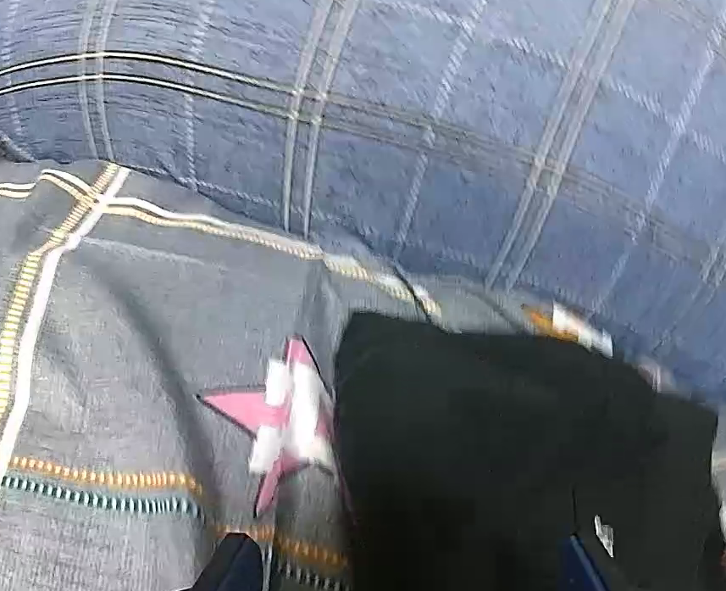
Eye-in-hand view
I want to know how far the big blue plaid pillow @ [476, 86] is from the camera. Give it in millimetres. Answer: 309
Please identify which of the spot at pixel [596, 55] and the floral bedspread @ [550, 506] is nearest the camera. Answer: Not in frame
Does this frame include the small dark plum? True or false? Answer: False
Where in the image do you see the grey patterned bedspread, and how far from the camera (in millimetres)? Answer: [37, 442], 183 mm
